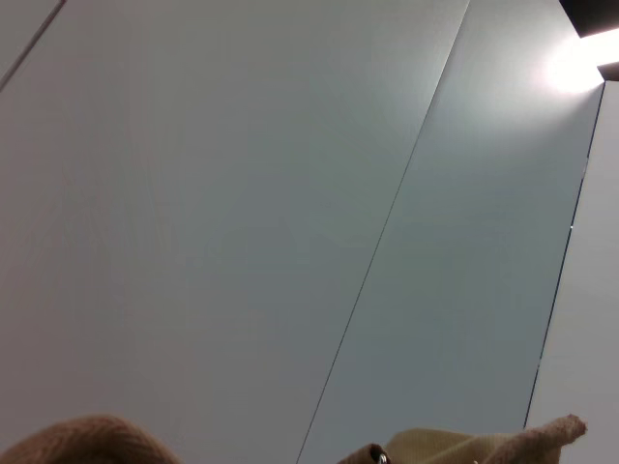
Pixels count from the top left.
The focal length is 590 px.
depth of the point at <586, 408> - 80.4 cm
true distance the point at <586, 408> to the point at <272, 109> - 59.9 cm
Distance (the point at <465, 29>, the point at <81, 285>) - 58.4 cm
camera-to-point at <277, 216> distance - 54.9 cm
